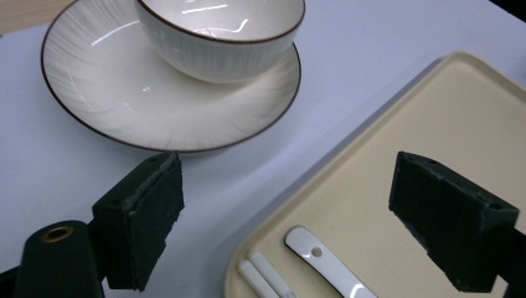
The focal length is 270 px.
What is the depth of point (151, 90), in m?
0.21
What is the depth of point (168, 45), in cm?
15.5
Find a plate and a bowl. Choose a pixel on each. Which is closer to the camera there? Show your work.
Plate: pixel (147, 106), depth ≈ 19.8 cm
Bowl: pixel (221, 40), depth ≈ 14.3 cm
Depths: 14.3 < 19.8
Answer: bowl
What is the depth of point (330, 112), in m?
0.25
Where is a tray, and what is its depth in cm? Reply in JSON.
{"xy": [453, 122], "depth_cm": 26.6}
